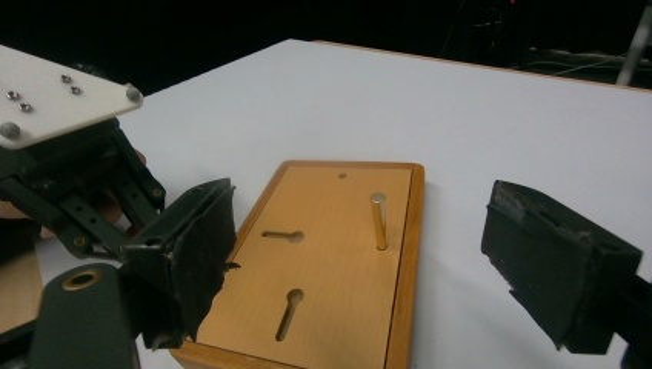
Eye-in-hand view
- Say the depth of the metal pin @ <377, 222>.
- 191 millimetres.
- Hey, which is nearer the camera, the point at <399, 308> or the point at <595, 346>?
- The point at <595, 346>.
- Depth to the point at <131, 71>, please.
- 773 millimetres.
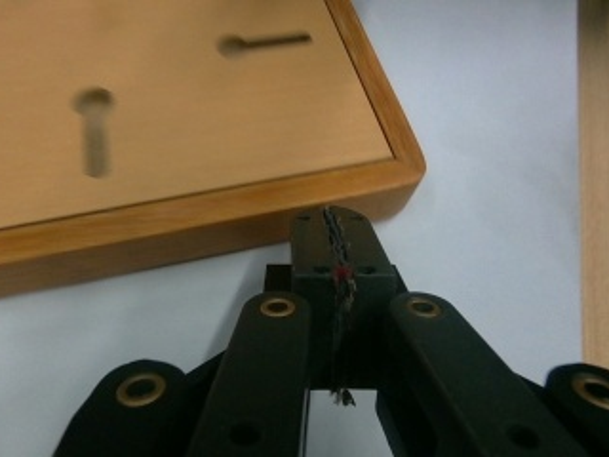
- Say the depth of the point at <507, 174>.
- 142 millimetres.
- Hey, which is nearer the camera, the point at <216, 130> or the point at <455, 398>?
- The point at <455, 398>.
- Depth to the point at <176, 294>, please.
- 112 millimetres.
